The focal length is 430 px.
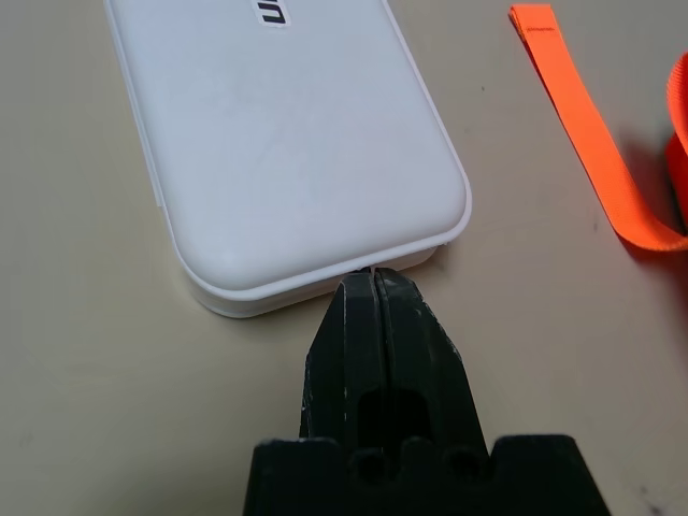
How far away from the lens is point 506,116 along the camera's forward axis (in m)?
0.183

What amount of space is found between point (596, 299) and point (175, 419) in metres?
0.154

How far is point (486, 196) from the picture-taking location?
165 millimetres

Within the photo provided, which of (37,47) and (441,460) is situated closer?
(441,460)

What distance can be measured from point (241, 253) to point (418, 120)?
6.8cm

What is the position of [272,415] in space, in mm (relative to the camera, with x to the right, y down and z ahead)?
(-17, 42, 112)

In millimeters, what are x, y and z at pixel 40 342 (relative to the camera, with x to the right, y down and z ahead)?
(-74, 21, 104)

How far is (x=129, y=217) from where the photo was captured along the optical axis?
0.121 m

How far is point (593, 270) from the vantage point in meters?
0.167

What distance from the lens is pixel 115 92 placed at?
134mm

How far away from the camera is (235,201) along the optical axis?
104mm

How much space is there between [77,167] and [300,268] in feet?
0.247

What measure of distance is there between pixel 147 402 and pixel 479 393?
99 mm

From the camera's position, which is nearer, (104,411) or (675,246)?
(104,411)

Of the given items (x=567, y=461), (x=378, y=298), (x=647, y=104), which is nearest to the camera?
(x=567, y=461)

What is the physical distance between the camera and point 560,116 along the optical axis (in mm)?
194

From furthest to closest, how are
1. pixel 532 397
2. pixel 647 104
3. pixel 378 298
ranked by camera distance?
1. pixel 647 104
2. pixel 532 397
3. pixel 378 298

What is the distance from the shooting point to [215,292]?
0.328 feet

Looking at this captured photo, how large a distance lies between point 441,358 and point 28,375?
0.097m

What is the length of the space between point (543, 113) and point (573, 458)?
0.171 meters

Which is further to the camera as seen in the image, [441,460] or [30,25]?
[30,25]

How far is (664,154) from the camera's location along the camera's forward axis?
0.200m

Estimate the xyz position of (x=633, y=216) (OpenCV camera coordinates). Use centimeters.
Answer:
(12.9, -1.8, 18.3)
